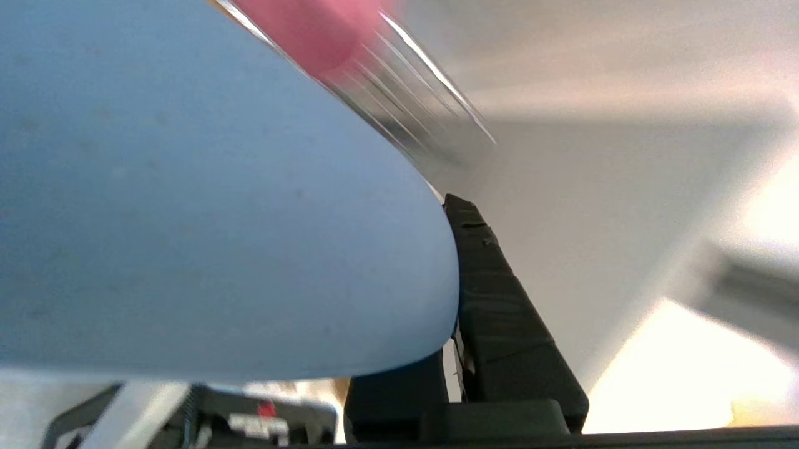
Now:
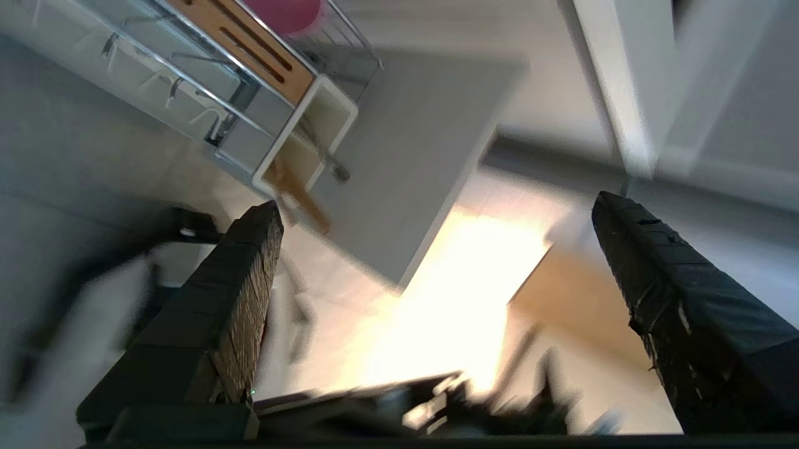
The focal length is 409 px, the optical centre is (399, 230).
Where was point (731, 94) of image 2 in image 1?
out of view
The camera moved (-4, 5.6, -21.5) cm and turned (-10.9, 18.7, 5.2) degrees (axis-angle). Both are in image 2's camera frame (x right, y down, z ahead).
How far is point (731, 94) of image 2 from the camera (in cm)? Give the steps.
In image 1: out of view, so can't triangulate
Estimated depth ≈ 59.1 cm
